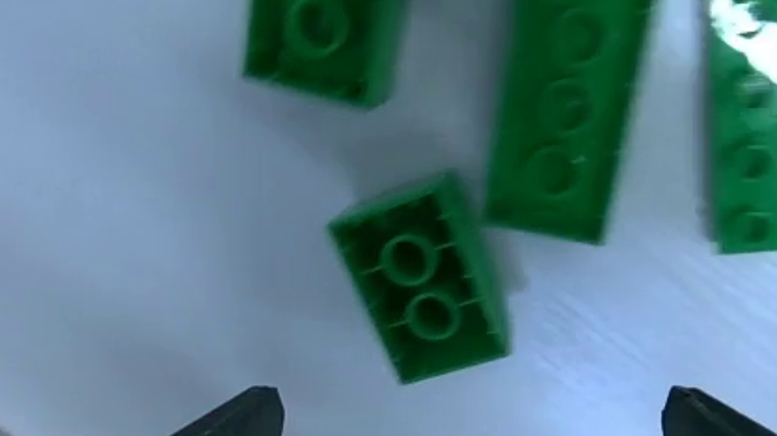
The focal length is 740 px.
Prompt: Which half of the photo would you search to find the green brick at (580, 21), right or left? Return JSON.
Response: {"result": "right"}

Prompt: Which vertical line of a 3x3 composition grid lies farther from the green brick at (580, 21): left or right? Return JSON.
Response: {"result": "left"}

